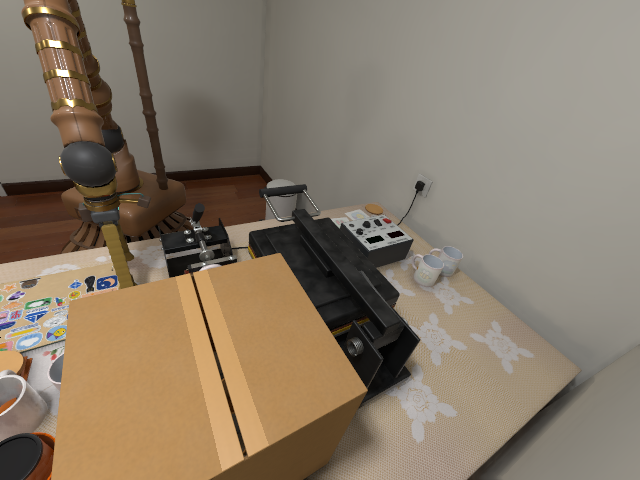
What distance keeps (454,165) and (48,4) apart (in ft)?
4.096

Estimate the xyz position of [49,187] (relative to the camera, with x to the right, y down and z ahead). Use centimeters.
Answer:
(-218.9, -42.5, 232.3)

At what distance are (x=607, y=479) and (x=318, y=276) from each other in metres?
0.566

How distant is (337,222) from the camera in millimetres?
1277

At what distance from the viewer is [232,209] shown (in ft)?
8.425

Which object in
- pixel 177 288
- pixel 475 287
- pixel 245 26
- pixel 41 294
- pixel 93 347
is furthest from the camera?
pixel 245 26

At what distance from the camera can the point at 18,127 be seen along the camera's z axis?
2038 millimetres

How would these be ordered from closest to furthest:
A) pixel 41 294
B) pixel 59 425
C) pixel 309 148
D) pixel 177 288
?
pixel 59 425 < pixel 177 288 < pixel 41 294 < pixel 309 148

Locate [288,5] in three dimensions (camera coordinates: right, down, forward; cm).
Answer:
(-22.3, -165.9, 203.1)

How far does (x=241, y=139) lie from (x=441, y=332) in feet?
8.648

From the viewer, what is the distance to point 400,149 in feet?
4.600

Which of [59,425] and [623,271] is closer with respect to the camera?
[59,425]

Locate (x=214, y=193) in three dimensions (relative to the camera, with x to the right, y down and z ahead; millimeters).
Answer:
(-1003, -442, 2730)

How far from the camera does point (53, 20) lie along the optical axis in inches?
22.19

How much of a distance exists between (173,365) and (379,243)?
777mm

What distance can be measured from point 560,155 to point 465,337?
2.043 ft

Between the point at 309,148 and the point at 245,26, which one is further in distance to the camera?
the point at 245,26

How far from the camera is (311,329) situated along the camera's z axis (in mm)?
449

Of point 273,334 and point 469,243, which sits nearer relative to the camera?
point 273,334

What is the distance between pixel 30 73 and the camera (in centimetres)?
191.2

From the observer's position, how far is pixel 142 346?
386 millimetres

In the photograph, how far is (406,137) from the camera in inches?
53.41

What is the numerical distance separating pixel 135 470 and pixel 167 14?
2.725 m
